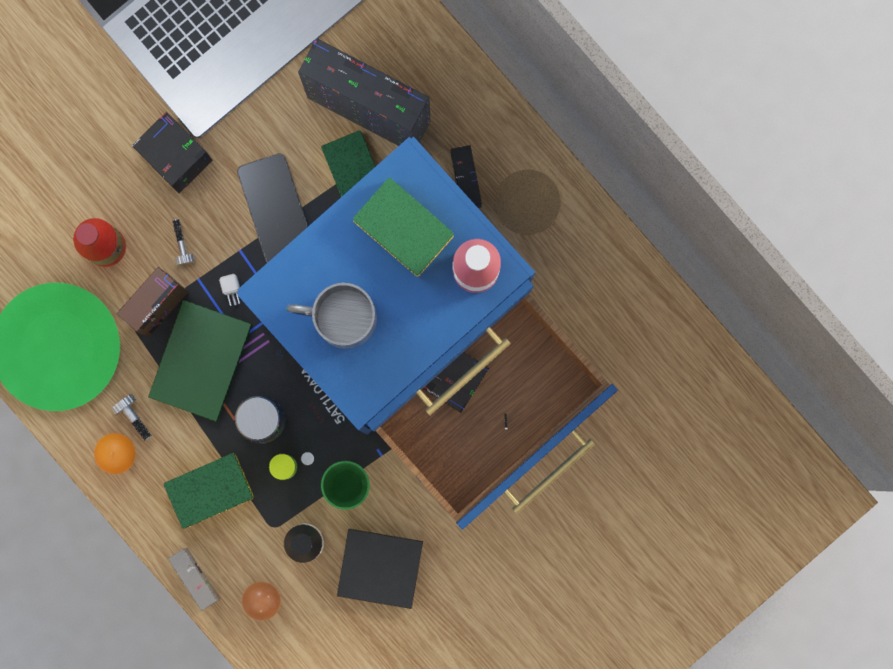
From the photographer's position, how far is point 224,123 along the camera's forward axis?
14.486 feet

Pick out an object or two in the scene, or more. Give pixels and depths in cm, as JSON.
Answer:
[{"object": "bottle", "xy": [476, 266], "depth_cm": 371.6}]

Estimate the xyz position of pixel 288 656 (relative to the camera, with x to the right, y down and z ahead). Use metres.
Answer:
(-0.230, 0.468, 4.380)

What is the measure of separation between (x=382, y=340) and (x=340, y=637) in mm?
620

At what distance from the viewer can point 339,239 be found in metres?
3.949

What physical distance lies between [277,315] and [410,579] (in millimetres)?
584

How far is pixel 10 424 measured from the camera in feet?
16.626

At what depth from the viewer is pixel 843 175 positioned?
5.087 m

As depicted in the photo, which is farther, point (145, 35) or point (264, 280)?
point (145, 35)

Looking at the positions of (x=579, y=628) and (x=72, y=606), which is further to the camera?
(x=72, y=606)

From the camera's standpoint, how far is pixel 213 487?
14.283 ft

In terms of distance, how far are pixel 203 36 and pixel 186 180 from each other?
22.0cm

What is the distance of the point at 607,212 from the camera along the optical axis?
4.410 metres

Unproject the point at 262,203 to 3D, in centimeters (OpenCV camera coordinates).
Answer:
(-26.9, -19.1, 440.1)

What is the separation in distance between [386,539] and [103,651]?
2.881ft

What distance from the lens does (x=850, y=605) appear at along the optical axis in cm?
505.4

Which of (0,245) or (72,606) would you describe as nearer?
(0,245)

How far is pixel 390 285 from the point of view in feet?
12.947
